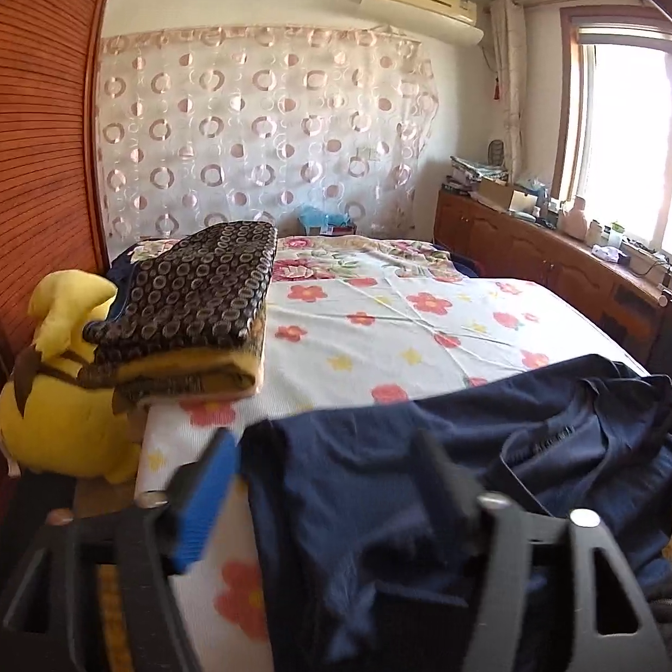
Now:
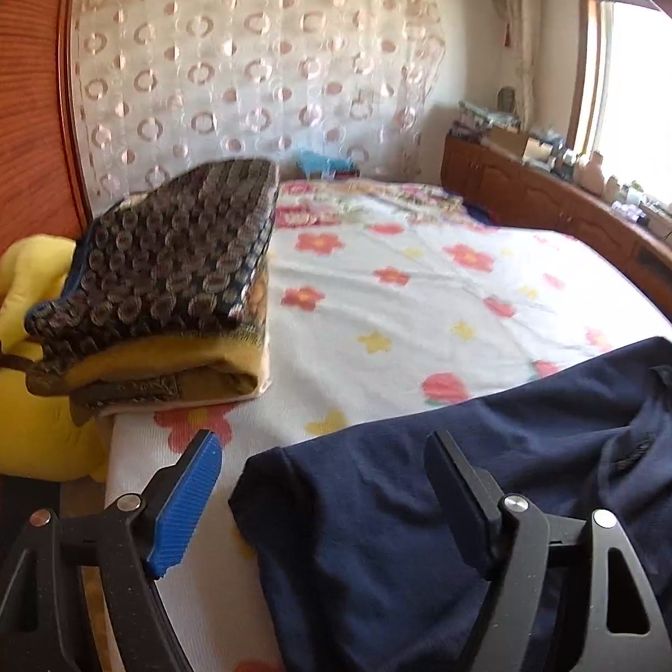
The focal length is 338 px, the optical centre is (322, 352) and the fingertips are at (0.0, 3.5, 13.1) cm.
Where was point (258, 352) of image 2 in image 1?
[257, 363]
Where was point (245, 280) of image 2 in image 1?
[249, 314]
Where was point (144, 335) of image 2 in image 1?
[178, 346]
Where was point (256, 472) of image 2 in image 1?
[251, 434]
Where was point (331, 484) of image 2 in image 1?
[299, 440]
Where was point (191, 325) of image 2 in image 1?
[212, 342]
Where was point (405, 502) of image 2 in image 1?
[348, 456]
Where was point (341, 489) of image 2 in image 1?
[304, 443]
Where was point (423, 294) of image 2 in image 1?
[384, 331]
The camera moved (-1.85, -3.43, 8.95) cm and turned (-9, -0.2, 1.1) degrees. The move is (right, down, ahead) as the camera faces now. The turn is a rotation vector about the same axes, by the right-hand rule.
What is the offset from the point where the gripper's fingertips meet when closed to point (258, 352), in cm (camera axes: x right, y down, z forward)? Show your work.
Match in image 1: (257, 363)
Lens distortion: small
Without the rotation = (257, 363) rotated by (9, 0.2, -1.1) degrees = (257, 311)
Shift in y = 311 - 352 = -41 px
Pixels from centre = 311 - 352 = -41 px
Depth = (focal length * move down - pixels from centre * move ahead) / shift = (338 * (-3.43) - (-41) * 8.95) / (-41) = (-1159.34 - (-366.95)) / (-41) = -792.39 / (-41) = 19.3 cm
Right of the camera = (x - centre x) * depth / focal length = (258 - 322) * 19.3 / 338 = -3.7 cm
Down from the camera = (y - centre y) * depth / focal length = (352 - 352) * 19.3 / 338 = 0.0 cm
From the fingertips = (right, down, depth) - fingertips = (-3.7, 0.0, 19.3) - (0.0, 3.5, 13.1) = (-3.7, -3.5, 6.2) cm
If I closed now, would that point be between the fingertips? no
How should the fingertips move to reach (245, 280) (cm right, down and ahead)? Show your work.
Match in image 1: (249, 314)
Lens distortion: too large to triangulate
Depth by eye ≈ 18.4 cm
Right of the camera = (x - centre x) * depth / focal length = (245 - 322) * 18.4 / 338 = -4.2 cm
Down from the camera = (y - centre y) * depth / focal length = (280 - 352) * 18.4 / 338 = -3.9 cm
From the fingertips = (right, down, depth) - fingertips = (-4.2, -3.9, 18.4) - (0.0, 3.5, 13.1) = (-4.2, -7.4, 5.3) cm
If I closed now, would that point be between the fingertips? no
